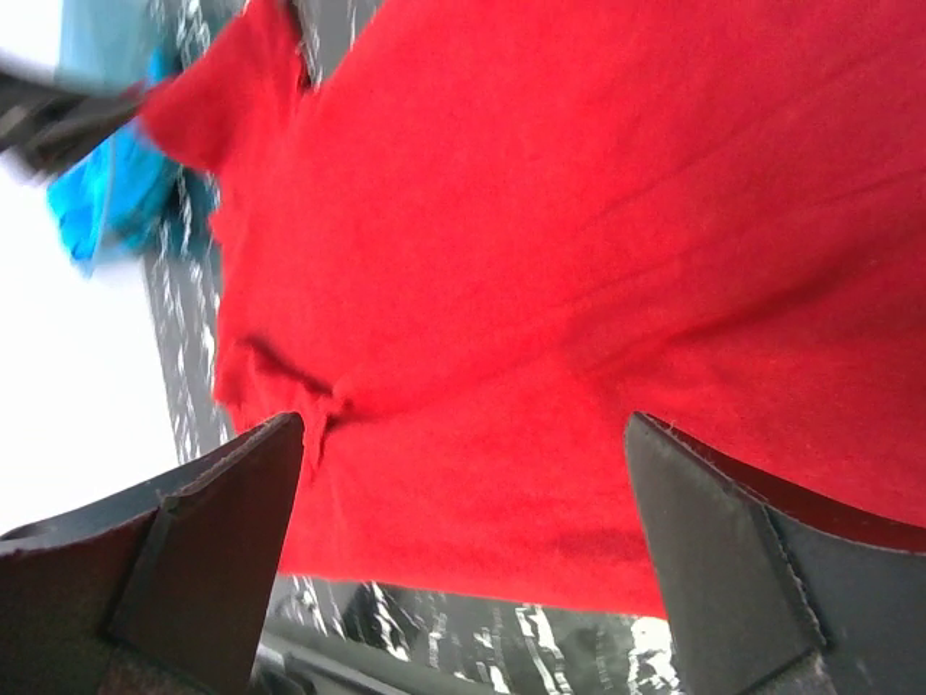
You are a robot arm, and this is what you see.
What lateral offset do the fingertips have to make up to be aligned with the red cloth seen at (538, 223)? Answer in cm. Maybe 3.2 cm right.
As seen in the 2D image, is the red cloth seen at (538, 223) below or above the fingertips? The red cloth seen at (538, 223) appears above the fingertips in the 2D image.
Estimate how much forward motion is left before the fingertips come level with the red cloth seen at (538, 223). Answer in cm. Around 11.7 cm forward.
